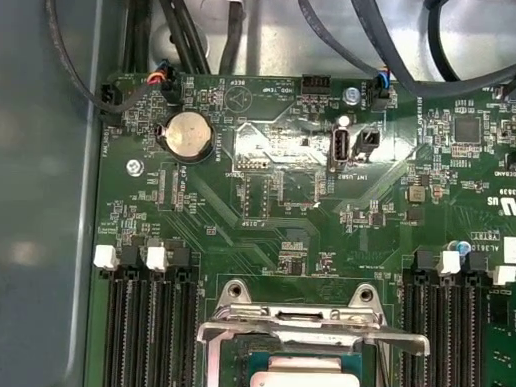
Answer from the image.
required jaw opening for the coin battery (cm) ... 2.2
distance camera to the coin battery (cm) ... 17.0
